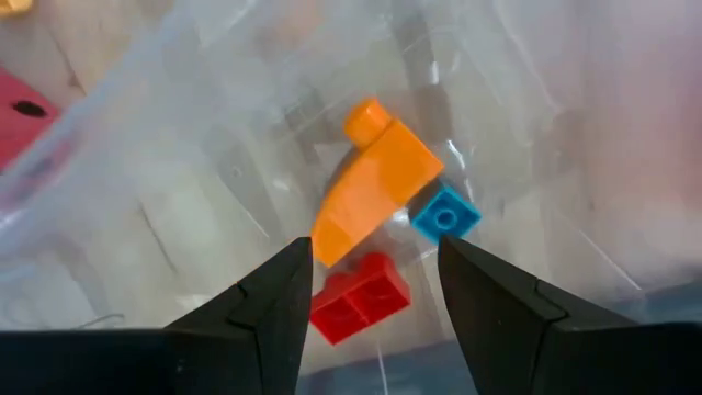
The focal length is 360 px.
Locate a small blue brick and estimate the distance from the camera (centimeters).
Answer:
(445, 215), 22.2 centimeters

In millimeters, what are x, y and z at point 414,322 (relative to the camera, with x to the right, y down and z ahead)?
(50, 99, 278)

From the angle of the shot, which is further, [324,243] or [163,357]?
[324,243]

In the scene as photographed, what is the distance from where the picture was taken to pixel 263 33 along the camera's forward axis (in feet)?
0.705

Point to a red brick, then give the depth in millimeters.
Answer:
(357, 298), 232 millimeters

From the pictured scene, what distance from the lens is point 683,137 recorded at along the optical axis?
0.732 feet

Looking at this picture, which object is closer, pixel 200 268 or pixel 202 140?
pixel 202 140

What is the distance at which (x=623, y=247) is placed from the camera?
250 mm

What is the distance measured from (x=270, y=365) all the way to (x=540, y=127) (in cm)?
22.2

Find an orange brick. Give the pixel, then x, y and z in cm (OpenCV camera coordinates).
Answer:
(377, 188), at (1.6, -0.4, 20.6)

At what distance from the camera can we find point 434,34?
211 mm

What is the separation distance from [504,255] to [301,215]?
0.148 metres

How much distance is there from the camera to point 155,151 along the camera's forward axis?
243mm

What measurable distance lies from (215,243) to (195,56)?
5.08 inches

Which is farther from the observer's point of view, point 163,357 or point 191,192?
point 191,192

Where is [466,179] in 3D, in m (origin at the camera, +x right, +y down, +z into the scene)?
(0.078, -0.011, 0.239)

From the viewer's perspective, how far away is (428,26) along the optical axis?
0.209 meters

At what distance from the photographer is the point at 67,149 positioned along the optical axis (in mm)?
246

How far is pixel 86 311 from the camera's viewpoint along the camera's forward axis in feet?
0.962

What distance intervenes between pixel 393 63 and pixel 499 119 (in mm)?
76
